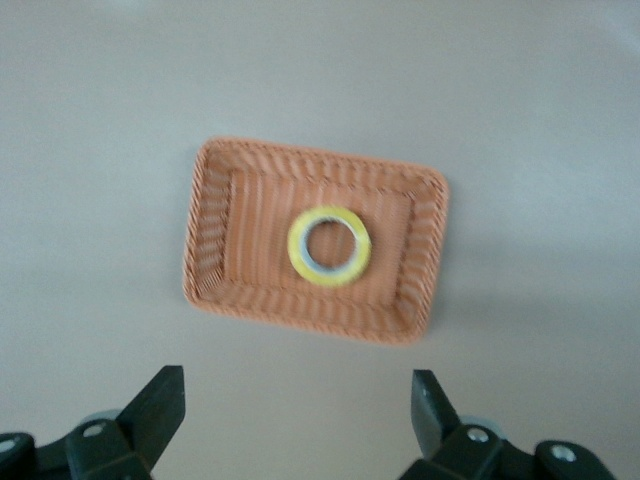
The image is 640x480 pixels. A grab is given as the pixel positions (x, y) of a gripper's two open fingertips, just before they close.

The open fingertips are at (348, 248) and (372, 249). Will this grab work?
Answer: Yes

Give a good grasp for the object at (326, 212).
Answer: [[343, 252], [370, 266]]

